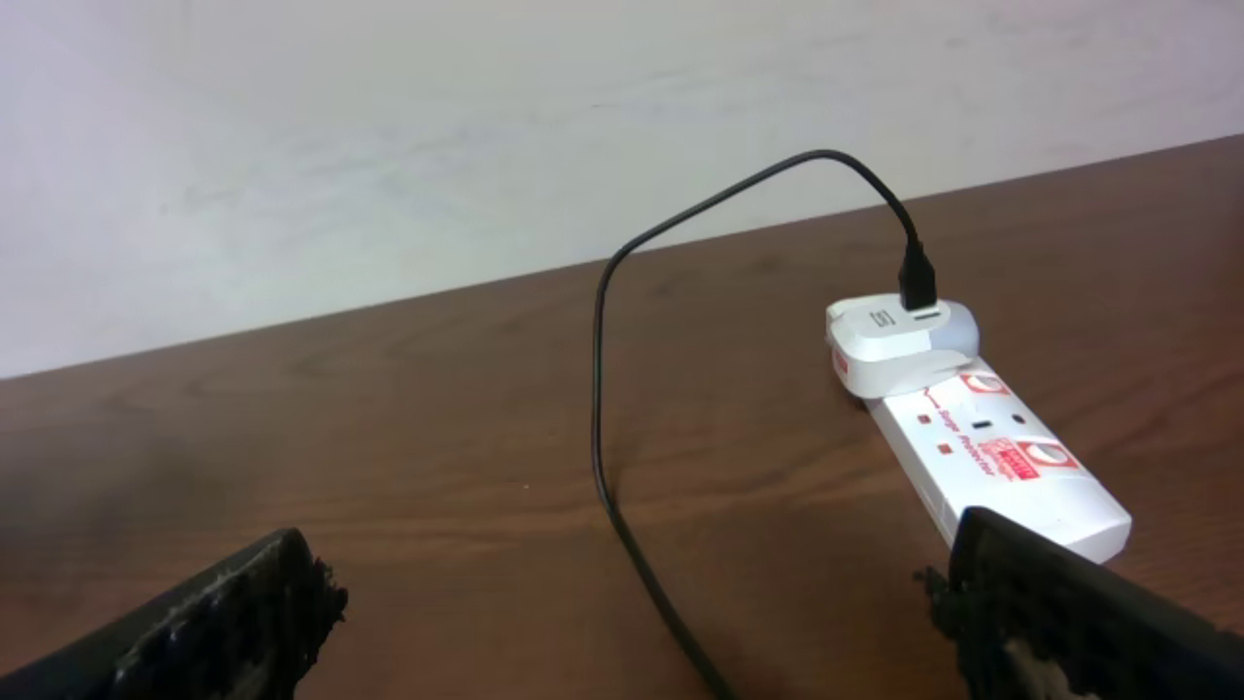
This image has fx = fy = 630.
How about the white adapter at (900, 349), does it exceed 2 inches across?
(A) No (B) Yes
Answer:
B
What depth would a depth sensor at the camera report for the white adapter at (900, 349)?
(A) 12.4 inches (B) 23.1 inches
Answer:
A
